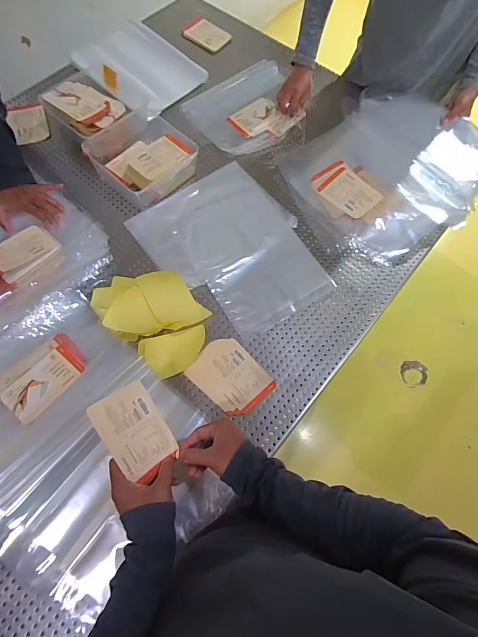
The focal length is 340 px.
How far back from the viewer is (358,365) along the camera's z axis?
1.47 metres

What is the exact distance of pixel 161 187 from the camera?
76.4cm

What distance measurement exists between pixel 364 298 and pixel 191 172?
1.636ft

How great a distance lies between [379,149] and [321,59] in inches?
12.21

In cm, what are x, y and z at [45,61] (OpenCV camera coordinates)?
(-77.2, -102.3, 140.2)

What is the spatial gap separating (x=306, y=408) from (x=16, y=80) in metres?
1.60

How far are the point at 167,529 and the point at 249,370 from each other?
30.2 centimetres

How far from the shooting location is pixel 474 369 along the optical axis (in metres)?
1.50

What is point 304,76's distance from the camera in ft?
2.81

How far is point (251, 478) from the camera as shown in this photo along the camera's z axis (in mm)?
422

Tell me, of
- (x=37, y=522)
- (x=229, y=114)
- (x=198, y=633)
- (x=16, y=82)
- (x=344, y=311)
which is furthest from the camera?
(x=16, y=82)

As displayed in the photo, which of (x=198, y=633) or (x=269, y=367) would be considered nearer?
(x=198, y=633)

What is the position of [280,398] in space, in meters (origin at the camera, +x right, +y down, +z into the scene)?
(0.077, 0.149, 0.617)

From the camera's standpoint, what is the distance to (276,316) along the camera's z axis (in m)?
0.69

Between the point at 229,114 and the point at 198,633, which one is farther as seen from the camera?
the point at 229,114

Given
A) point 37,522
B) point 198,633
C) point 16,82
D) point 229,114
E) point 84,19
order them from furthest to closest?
1. point 84,19
2. point 16,82
3. point 229,114
4. point 37,522
5. point 198,633

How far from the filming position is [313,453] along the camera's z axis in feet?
4.38

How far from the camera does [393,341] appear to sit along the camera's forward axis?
151.8cm

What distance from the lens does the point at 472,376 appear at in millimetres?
1485

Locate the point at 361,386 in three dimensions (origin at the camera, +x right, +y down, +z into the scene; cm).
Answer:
(53.3, 30.0, 144.9)

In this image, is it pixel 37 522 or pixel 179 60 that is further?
pixel 179 60

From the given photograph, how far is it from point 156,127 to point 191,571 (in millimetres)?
945

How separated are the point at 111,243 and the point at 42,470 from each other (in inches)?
17.64
